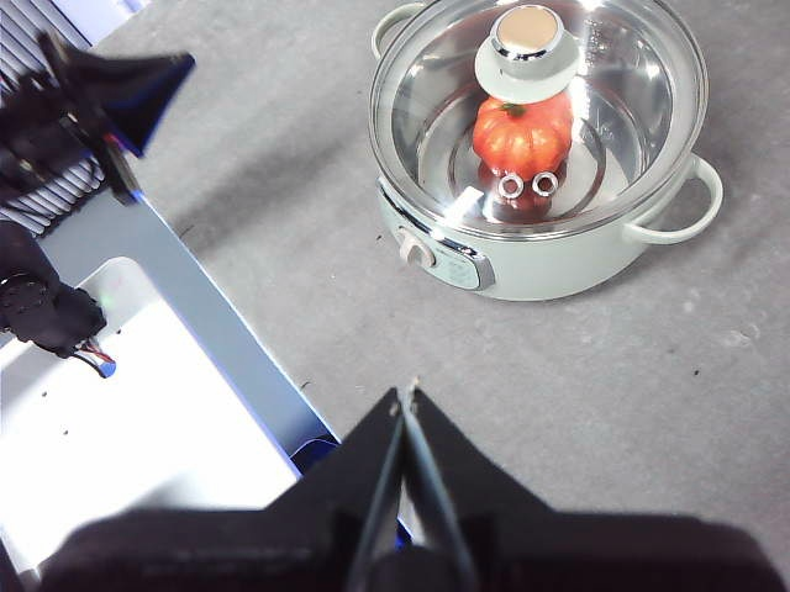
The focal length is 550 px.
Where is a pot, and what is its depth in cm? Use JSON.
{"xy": [562, 263], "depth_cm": 39.9}
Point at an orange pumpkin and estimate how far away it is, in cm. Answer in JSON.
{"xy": [522, 133], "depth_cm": 42.5}
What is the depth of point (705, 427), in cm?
43.1
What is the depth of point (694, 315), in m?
0.462
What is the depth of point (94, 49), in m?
0.722
